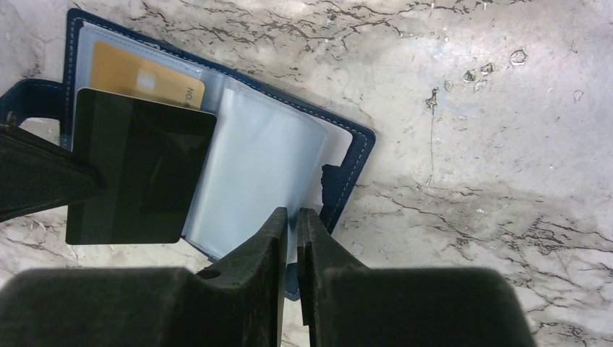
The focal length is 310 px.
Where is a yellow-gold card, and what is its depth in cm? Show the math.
Position in the image: (126, 75)
Edge pixels: (92, 63), (204, 88)
Size in pixels = √((204 − 92)² + (88 − 63)²) = 115 px
Physical size ≈ 5.4 cm
Depth = focal length × physical size / size in pixels = 310 × 5.4 / 115 = 14.6 cm
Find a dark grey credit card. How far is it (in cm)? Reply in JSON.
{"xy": [141, 139], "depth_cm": 14.0}
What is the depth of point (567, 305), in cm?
15.4
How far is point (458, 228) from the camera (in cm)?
15.3
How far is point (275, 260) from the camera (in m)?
0.100
